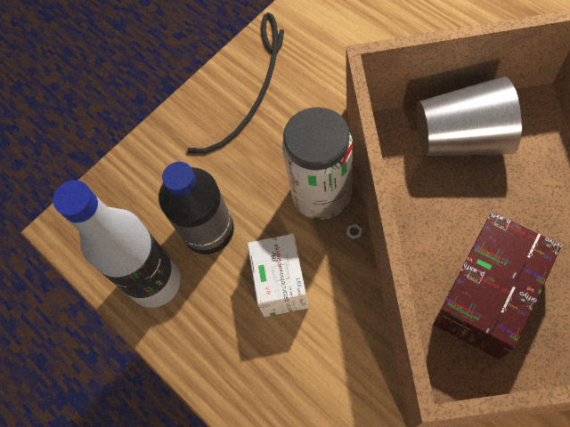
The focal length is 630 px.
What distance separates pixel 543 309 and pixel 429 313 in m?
0.117

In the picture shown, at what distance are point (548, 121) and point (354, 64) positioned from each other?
254 mm

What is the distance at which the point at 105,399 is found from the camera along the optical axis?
1458mm

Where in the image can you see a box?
(277, 275)

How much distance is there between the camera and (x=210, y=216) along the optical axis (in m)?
0.637

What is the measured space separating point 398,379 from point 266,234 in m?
0.213

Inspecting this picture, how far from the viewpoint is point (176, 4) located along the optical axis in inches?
74.51

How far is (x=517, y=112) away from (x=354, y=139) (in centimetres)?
17.6

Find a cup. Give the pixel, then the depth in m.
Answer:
(471, 120), 0.663 m

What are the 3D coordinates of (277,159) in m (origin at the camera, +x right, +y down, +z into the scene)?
(-0.009, -0.064, 0.754)

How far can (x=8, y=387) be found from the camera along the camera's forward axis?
4.888ft

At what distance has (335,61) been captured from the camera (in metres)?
0.801

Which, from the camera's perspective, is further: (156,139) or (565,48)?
(156,139)

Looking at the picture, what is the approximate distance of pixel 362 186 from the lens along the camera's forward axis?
72.5 centimetres

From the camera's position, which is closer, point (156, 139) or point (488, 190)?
point (488, 190)

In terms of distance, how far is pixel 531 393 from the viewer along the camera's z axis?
51.4 cm

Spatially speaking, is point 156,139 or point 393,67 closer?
point 393,67

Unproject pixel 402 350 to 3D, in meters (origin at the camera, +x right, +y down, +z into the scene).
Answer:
(0.107, 0.125, 0.577)

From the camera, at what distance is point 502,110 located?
2.157 feet
